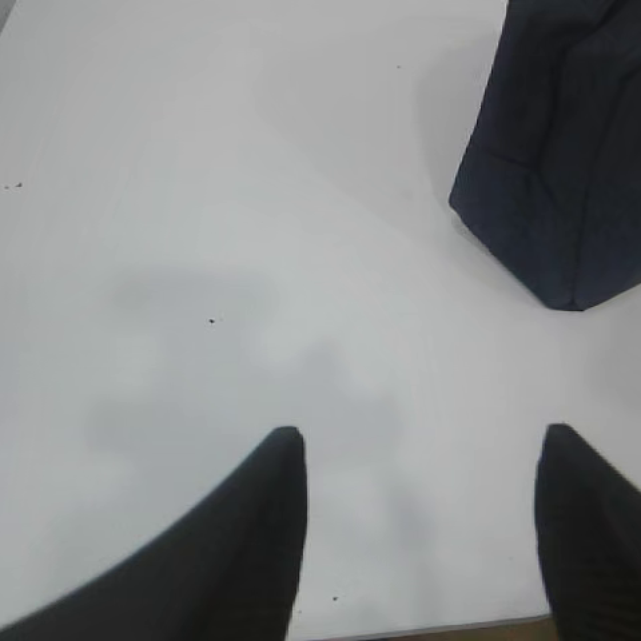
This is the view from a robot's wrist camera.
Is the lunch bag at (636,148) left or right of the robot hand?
It's right for the lunch bag at (636,148).
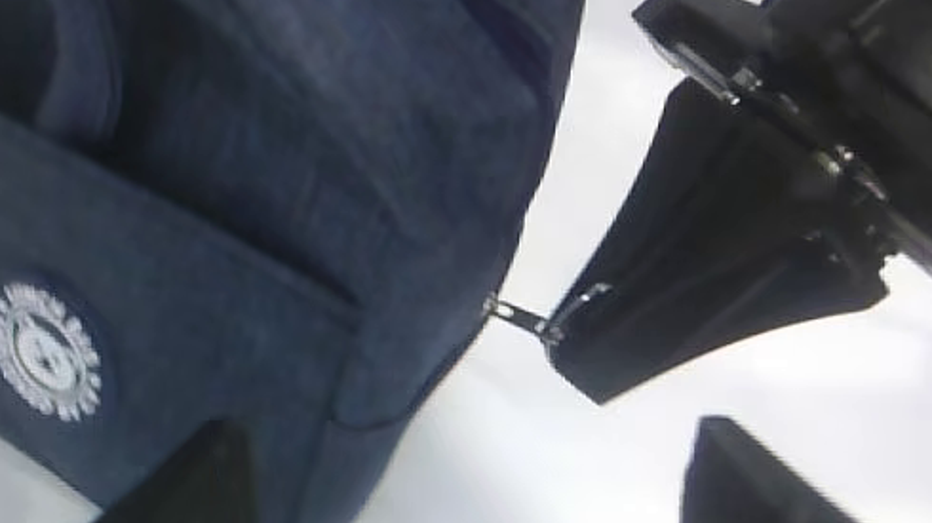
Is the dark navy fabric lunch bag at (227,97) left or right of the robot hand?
It's left for the dark navy fabric lunch bag at (227,97).
